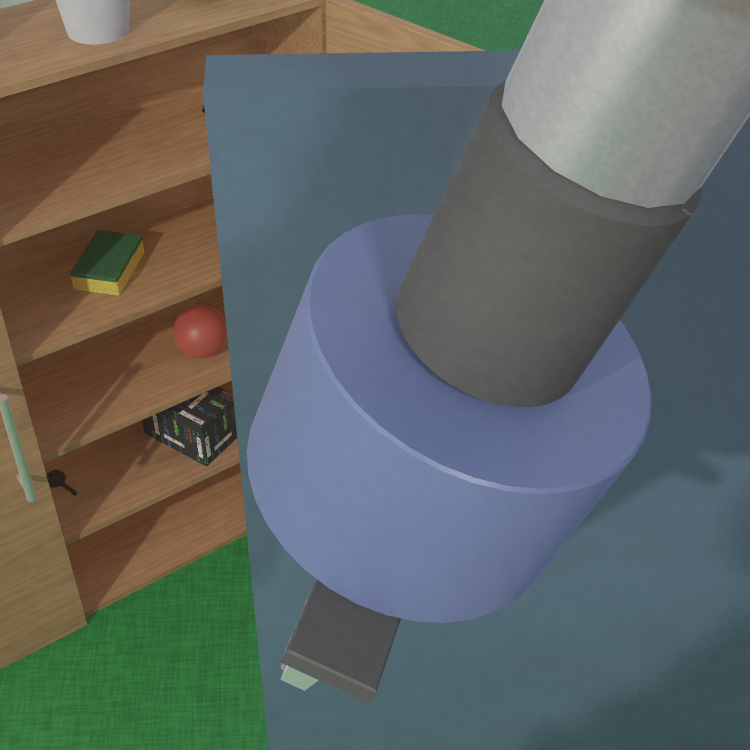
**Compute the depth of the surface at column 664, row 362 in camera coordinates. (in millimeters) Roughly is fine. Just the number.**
374

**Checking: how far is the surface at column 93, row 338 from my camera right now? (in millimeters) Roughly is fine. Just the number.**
1458

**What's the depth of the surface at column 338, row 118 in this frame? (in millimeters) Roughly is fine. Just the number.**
304

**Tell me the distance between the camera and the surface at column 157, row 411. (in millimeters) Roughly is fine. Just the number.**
1383

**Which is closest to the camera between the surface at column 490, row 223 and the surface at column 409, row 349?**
surface at column 490, row 223

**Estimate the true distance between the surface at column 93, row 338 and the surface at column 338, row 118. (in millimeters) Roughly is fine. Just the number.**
1208

